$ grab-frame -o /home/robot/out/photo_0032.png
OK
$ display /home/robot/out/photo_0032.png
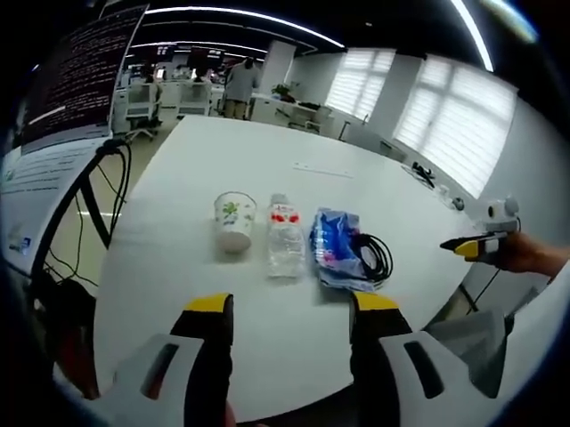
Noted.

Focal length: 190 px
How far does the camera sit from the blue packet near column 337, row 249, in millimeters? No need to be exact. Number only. 322
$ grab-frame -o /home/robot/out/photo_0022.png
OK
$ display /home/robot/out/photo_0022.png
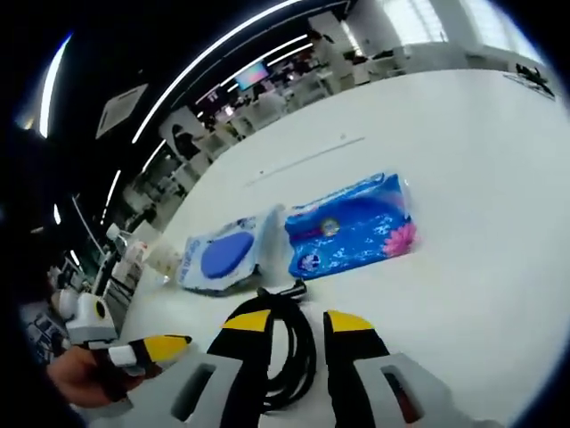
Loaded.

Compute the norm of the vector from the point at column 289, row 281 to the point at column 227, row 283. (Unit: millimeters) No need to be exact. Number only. 82
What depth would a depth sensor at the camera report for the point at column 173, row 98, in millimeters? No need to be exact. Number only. 3303
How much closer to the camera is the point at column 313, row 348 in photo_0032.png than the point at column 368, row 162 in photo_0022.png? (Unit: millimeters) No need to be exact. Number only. 57
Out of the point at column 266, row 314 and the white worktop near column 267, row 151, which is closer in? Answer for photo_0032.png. point at column 266, row 314
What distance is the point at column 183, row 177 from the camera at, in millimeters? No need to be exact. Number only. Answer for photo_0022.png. 3516
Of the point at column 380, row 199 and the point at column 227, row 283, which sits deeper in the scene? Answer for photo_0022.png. point at column 227, row 283
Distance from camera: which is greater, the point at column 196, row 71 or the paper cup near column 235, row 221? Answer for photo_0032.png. point at column 196, row 71
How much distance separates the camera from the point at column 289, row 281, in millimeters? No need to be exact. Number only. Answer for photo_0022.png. 190
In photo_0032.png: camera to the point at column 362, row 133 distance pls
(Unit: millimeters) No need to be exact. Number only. 1930
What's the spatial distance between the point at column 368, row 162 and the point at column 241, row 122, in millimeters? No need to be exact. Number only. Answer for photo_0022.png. 2860
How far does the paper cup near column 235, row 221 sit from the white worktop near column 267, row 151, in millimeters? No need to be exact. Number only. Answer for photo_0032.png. 474
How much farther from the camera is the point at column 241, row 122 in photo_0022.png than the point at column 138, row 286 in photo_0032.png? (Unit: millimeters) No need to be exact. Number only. 2363
